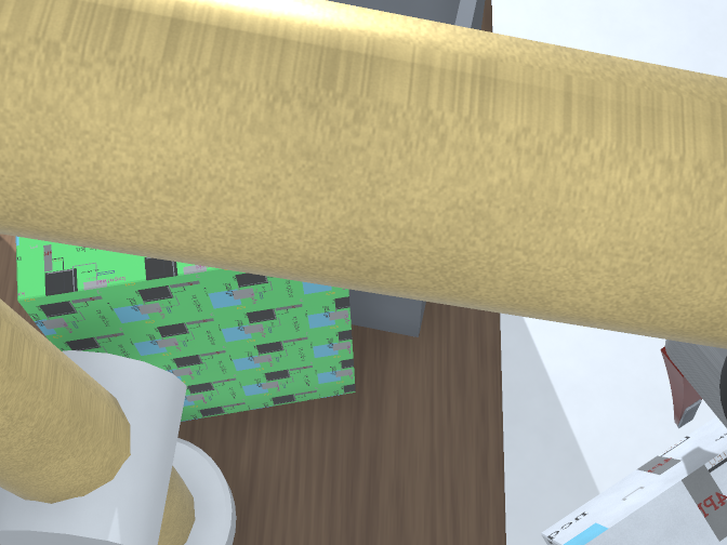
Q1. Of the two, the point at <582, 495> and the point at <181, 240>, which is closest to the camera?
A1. The point at <181, 240>.

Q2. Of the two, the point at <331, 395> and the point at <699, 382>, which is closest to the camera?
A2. The point at <699, 382>.

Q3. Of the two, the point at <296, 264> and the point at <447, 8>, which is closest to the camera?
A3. The point at <296, 264>.

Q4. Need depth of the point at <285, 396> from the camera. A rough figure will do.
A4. It's 862 millimetres away.

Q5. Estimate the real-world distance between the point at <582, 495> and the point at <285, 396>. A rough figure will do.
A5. Close to 926 millimetres.

